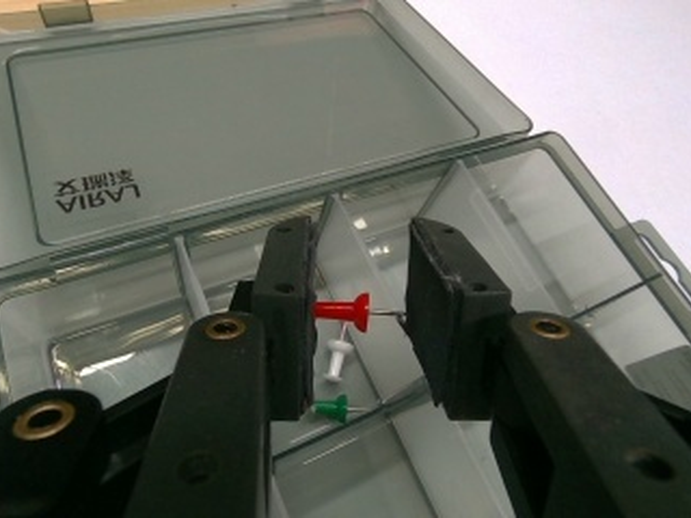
camera depth of the surface at (165, 264) (centimeters) = 15
camera depth of the green push pin at (333, 406) (centimeters) = 15
camera depth of the surface at (527, 322) (centimeters) = 6
camera depth of the white push pin at (337, 359) (centimeters) = 16
